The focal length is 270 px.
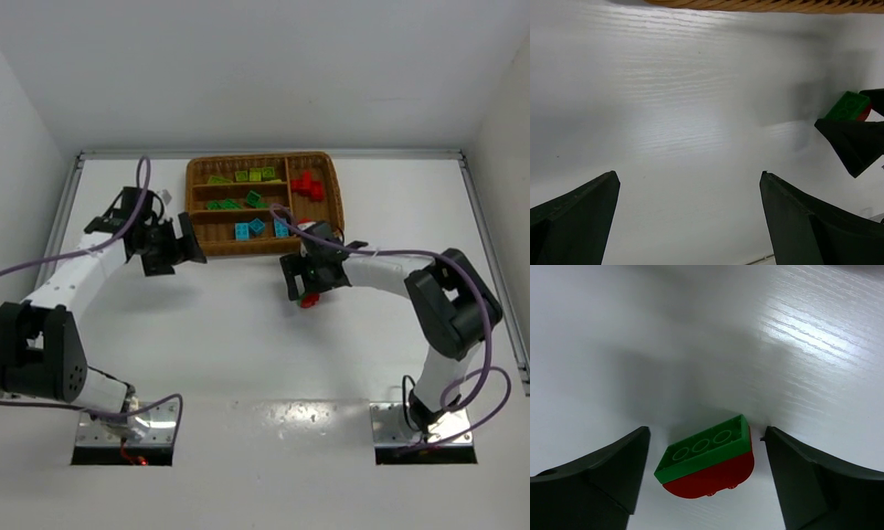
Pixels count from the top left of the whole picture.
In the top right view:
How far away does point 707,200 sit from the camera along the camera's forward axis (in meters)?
0.324

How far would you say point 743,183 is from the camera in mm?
341

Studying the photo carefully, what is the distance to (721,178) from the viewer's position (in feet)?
1.054

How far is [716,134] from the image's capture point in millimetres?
292

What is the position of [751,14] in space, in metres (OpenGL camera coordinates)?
(0.042, 0.110, -0.258)

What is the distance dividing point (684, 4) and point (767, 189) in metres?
0.119

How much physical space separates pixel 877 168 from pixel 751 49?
0.374 m

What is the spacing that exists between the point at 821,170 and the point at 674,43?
29.9 centimetres

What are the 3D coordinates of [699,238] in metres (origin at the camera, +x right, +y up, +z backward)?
(-0.009, -0.138, -0.344)

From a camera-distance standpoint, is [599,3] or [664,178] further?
[664,178]

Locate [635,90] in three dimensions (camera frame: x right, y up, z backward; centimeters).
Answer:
(-6.2, 3.6, -23.4)

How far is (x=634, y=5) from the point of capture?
20.9 centimetres

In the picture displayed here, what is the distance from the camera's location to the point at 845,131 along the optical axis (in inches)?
12.23

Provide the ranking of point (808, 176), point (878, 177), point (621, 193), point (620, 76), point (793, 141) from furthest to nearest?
point (878, 177) → point (808, 176) → point (793, 141) → point (621, 193) → point (620, 76)

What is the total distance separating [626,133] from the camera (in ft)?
0.802

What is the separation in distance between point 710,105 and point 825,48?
0.512ft

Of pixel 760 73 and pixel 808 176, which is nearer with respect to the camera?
pixel 760 73

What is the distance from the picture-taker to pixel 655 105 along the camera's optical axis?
248 mm

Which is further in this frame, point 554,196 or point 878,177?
point 878,177

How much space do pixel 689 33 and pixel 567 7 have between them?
9.5 cm

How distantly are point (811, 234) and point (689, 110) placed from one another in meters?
0.197

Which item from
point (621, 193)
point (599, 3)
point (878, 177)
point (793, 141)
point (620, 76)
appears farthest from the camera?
point (878, 177)

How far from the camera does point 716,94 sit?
10.77 inches
